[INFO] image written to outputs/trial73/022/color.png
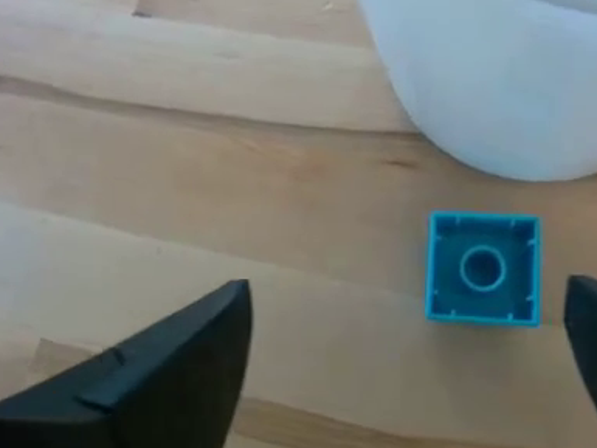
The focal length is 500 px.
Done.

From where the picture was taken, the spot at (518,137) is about 13 centimeters away.
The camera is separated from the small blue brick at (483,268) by 14 centimeters.
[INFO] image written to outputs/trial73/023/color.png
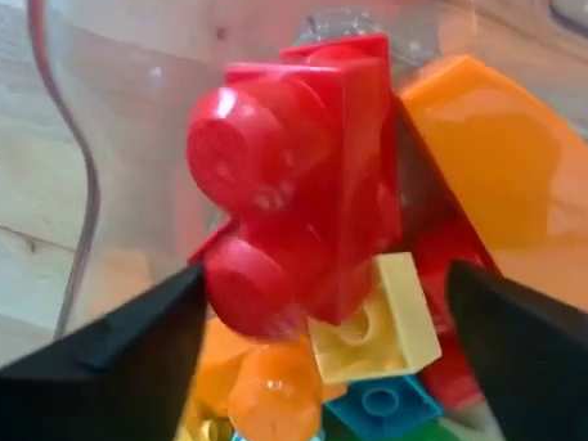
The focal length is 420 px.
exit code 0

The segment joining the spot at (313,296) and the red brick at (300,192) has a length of 2 centimeters.
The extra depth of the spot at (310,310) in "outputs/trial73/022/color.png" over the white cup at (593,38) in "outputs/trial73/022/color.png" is 10 centimeters.
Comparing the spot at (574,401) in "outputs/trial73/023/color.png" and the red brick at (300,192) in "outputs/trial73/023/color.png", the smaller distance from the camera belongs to the spot at (574,401) in "outputs/trial73/023/color.png".
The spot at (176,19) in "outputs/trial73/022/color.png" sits 22 centimeters from the camera.
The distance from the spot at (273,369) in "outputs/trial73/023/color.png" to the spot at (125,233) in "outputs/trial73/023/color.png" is 9 centimeters.
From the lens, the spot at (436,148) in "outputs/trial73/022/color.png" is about 18 centimeters away.
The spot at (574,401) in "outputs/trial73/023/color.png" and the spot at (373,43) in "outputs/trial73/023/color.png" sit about 10 centimeters from each other.
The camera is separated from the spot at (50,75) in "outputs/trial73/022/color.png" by 23 centimeters.
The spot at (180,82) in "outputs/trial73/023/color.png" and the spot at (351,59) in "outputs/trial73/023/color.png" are 7 centimeters apart.
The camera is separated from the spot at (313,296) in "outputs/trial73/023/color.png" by 9 centimeters.
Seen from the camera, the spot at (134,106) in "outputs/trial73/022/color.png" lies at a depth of 21 centimeters.
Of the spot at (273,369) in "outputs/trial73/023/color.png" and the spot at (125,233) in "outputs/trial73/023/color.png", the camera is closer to the spot at (273,369) in "outputs/trial73/023/color.png".
